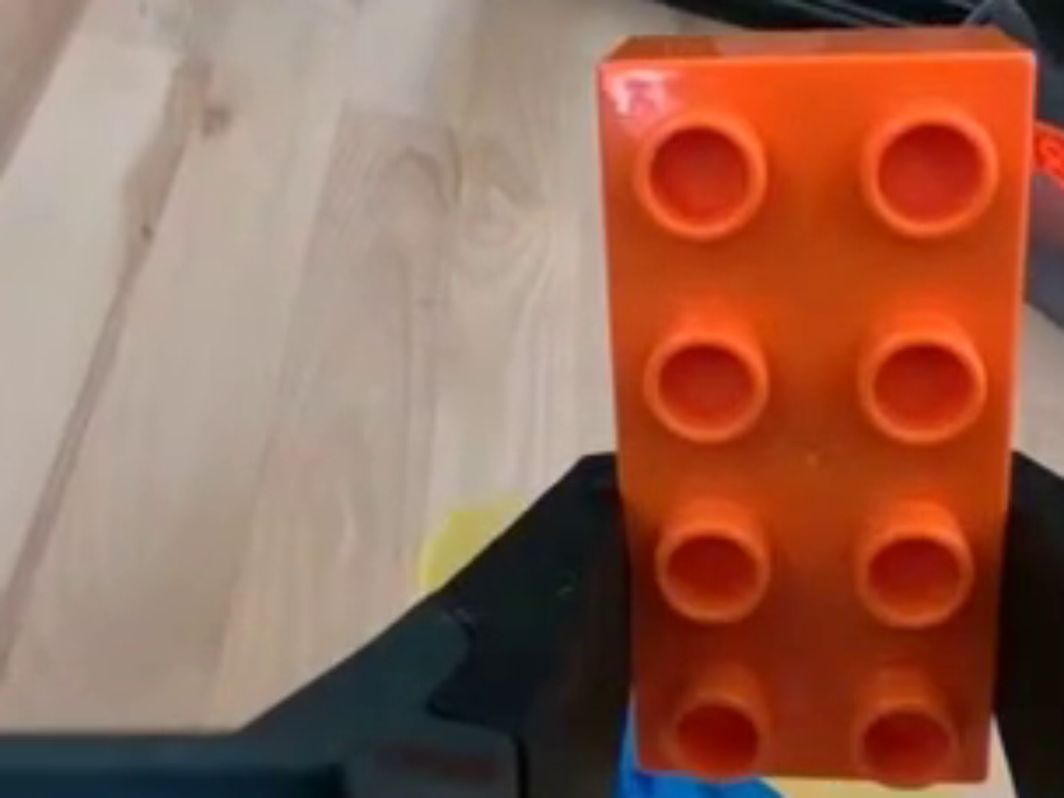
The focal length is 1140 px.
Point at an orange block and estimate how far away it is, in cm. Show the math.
Position in the image: (824, 400)
Edge pixels: (617, 407), (1013, 407)
Size in pixels = 1013 - 617 = 396 px
True size ~ 3.1 cm
Depth = focal length * true size / size in pixels = 1140 * 3.1 / 396 = 8.9 cm
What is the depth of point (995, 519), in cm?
9.0
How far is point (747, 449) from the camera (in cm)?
9.0
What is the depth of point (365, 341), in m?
0.354
